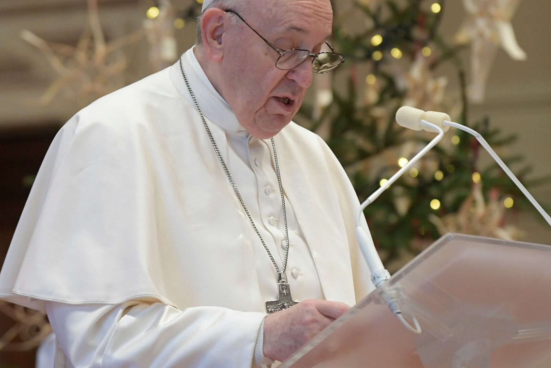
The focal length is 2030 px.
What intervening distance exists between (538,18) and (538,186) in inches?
36.8

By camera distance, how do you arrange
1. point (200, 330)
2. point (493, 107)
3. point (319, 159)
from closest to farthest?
point (200, 330) < point (319, 159) < point (493, 107)

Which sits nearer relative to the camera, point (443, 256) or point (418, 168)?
point (443, 256)

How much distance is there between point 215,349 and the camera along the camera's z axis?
3.94m

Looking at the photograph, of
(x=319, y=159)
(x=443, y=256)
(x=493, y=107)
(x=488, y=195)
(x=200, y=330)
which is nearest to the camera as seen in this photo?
(x=443, y=256)

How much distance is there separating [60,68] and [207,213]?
4.31 m

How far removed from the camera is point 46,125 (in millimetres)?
12783

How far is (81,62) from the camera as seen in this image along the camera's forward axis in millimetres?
8795

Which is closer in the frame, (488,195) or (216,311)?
(216,311)

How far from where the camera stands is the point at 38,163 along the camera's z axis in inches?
519

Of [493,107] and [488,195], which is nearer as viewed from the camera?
[488,195]

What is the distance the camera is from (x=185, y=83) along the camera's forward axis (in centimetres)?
507

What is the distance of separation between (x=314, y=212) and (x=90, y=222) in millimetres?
784

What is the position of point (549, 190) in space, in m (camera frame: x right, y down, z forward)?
(1.44, 0.04, 10.68)

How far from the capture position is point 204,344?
3.96 meters

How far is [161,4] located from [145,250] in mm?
4476

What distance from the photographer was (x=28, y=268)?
4362 millimetres

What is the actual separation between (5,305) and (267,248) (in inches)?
247

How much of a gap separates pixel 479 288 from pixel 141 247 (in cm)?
120

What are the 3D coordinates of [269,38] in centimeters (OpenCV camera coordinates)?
(-1, -33, 456)

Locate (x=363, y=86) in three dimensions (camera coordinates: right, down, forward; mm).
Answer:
(487, -542, 11244)

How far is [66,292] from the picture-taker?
4236 millimetres

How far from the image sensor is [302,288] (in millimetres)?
4663
